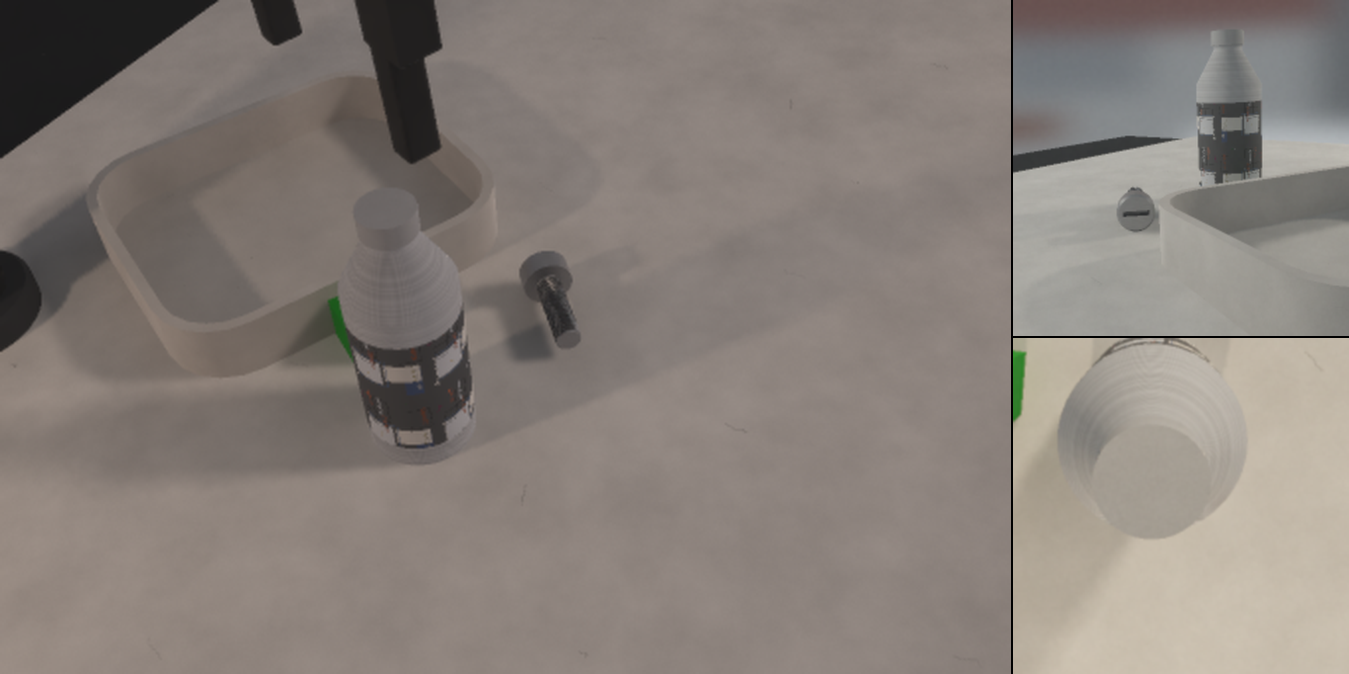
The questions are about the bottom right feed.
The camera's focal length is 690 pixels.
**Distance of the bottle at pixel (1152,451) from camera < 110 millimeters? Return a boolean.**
False

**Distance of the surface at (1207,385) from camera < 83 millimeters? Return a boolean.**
False

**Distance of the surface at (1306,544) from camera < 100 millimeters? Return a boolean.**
False

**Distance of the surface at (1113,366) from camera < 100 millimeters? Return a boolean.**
False

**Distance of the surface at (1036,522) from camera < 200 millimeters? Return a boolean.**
False

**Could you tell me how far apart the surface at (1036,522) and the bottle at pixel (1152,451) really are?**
18 centimeters

